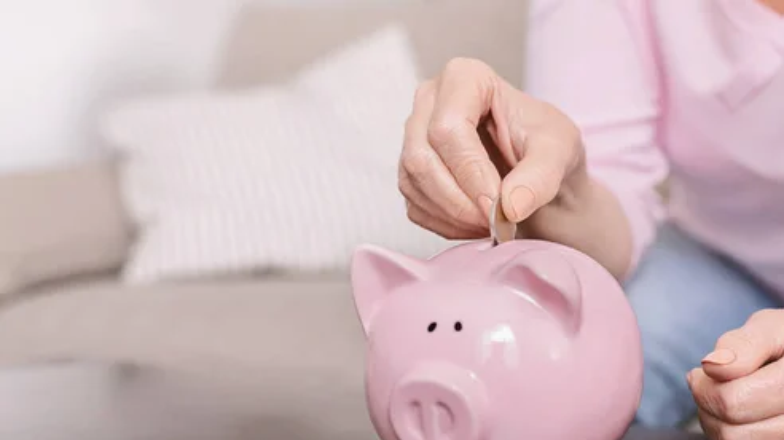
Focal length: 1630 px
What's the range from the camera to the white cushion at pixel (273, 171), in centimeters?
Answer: The camera is 214.3 centimeters from the white cushion at pixel (273, 171).
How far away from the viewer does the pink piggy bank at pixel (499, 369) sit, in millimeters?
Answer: It's 905 millimeters away.
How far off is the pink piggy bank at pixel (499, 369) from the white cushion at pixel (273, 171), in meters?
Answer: 1.287 meters or so.
